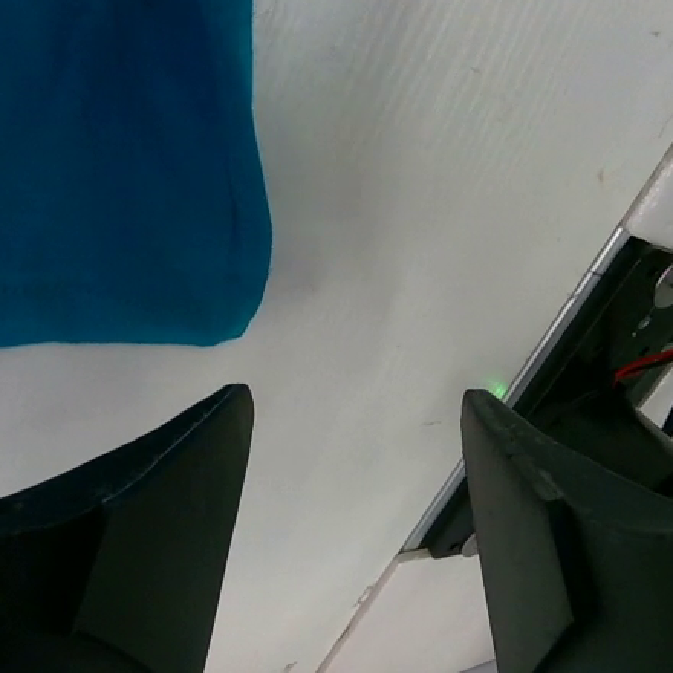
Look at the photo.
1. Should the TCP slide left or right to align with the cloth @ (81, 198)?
Left.
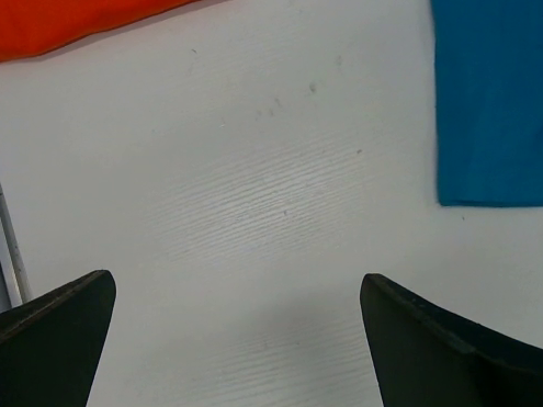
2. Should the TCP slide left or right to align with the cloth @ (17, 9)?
Left.
